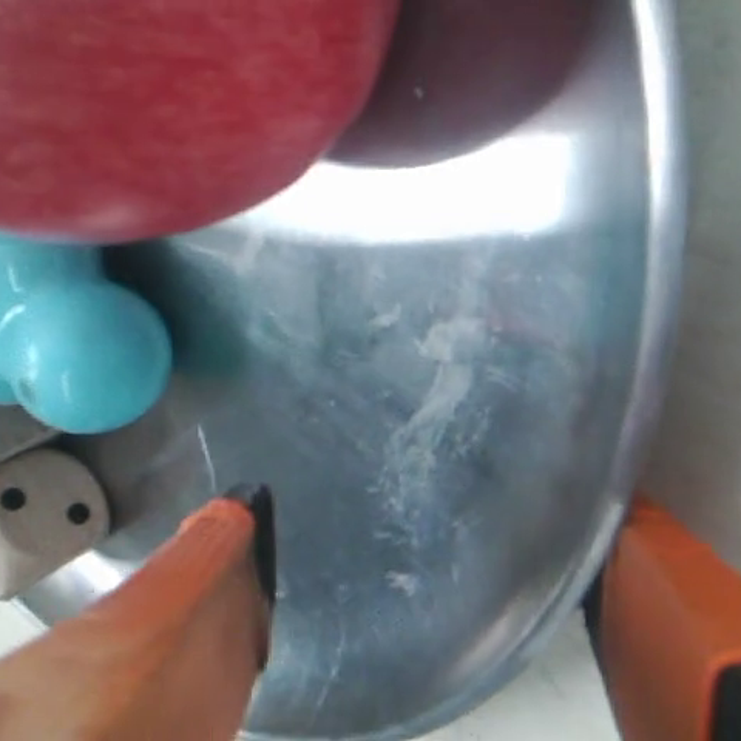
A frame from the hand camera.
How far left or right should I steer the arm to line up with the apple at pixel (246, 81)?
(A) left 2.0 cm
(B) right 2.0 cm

(A) left 2.0 cm

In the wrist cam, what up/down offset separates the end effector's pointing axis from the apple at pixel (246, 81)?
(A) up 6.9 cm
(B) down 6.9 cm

(A) up 6.9 cm

